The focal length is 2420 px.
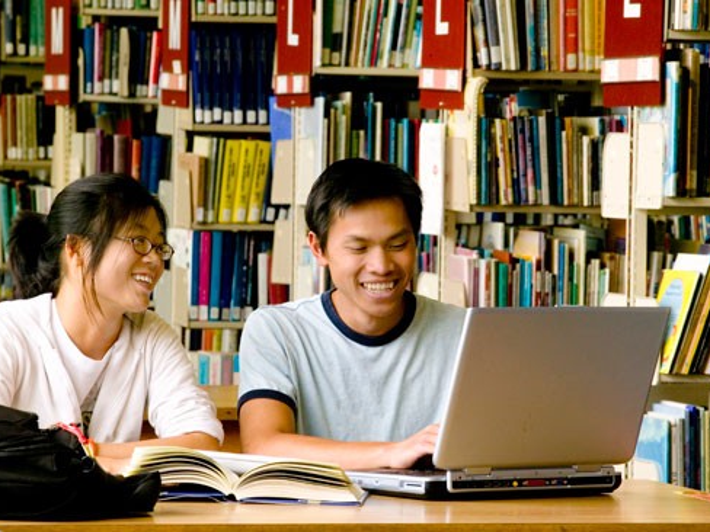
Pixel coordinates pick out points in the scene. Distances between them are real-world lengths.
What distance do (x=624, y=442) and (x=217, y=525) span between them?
2.96 feet

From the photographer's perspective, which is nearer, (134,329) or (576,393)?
(576,393)

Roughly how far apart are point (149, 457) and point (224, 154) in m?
6.53

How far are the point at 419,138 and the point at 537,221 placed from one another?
1.62 metres

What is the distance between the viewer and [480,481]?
361 centimetres

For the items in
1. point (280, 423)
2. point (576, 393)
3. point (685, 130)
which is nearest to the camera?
point (576, 393)

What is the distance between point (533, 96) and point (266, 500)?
481 centimetres

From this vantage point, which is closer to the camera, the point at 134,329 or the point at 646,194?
the point at 134,329

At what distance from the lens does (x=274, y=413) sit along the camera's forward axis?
4337mm

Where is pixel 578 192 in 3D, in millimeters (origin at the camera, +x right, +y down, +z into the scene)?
(693, -228, 7522)

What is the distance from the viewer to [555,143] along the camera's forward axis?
7509 millimetres

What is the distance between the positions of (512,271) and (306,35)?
153 centimetres

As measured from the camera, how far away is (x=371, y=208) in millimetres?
4487

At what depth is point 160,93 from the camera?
1038 cm

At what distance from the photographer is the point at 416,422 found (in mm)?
4553

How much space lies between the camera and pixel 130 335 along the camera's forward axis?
474cm

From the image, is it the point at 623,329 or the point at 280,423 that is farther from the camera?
the point at 280,423

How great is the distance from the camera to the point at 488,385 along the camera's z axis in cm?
348

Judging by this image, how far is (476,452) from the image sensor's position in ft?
11.7

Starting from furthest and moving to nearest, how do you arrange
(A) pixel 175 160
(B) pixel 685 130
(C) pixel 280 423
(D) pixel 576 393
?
(A) pixel 175 160 > (B) pixel 685 130 > (C) pixel 280 423 > (D) pixel 576 393

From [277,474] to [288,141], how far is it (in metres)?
5.52

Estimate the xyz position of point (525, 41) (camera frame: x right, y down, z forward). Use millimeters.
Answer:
(519, -682, 7348)

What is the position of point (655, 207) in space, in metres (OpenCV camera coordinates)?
(0.75, -0.15, 6.07)
